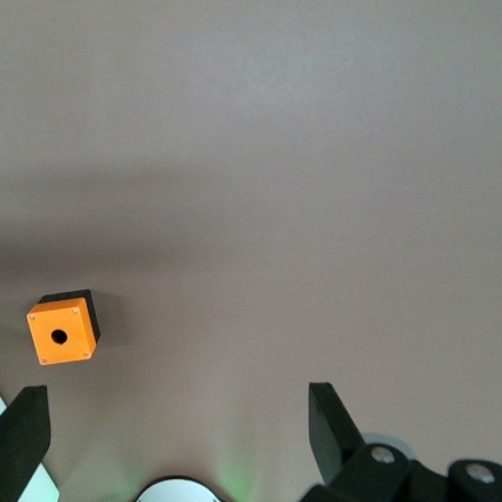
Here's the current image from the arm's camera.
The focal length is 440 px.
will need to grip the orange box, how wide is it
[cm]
Around 8.9 cm.
